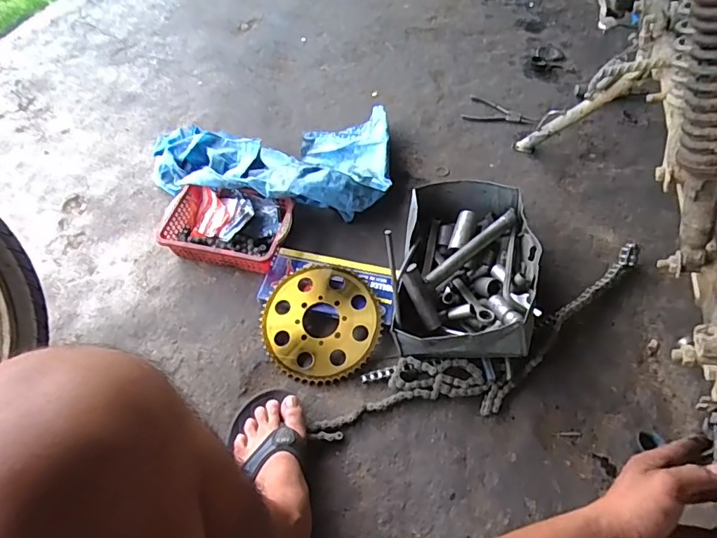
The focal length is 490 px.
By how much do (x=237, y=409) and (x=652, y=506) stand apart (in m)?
0.562

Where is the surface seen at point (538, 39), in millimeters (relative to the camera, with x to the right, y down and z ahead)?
(499, -633, 1364)

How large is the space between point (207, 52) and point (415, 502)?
123.0 cm

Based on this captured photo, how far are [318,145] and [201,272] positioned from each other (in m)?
0.407

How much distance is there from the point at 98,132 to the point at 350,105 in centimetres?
60.1

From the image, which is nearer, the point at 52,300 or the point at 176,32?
the point at 52,300

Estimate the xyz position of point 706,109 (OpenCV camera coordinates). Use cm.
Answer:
(29.9, -13.7, 42.4)

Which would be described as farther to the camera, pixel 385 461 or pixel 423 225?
pixel 423 225

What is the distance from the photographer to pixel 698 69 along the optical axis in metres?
0.416

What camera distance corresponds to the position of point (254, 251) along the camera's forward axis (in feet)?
3.021

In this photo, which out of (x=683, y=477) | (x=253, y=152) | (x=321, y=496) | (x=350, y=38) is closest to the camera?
(x=683, y=477)

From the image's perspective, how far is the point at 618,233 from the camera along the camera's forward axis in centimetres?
96.5

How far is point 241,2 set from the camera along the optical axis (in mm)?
1523

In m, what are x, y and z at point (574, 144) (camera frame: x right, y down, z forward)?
(0.486, -0.280, 1.109)

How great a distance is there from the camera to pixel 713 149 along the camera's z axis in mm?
441

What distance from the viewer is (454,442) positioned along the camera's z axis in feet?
2.442

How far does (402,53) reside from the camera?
1328 millimetres

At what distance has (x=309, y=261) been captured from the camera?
90.3 centimetres

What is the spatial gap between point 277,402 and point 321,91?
2.713ft

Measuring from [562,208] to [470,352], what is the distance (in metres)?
0.433

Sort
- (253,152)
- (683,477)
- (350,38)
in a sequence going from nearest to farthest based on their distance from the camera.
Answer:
(683,477), (253,152), (350,38)

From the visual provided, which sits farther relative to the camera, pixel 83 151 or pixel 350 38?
pixel 350 38

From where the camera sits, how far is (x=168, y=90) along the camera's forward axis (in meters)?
1.248
